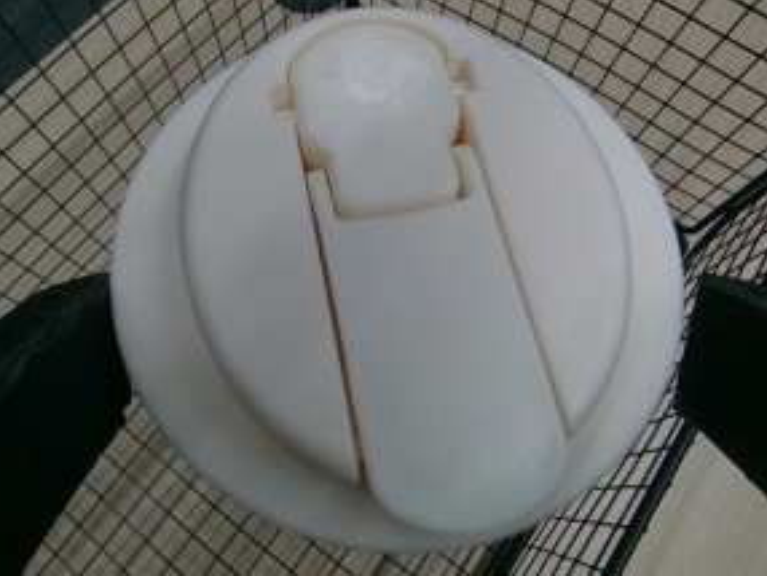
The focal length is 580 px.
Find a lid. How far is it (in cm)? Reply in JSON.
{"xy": [403, 255], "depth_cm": 6.9}
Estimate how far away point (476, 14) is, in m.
0.334
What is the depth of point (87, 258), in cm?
28.2
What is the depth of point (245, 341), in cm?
6.6
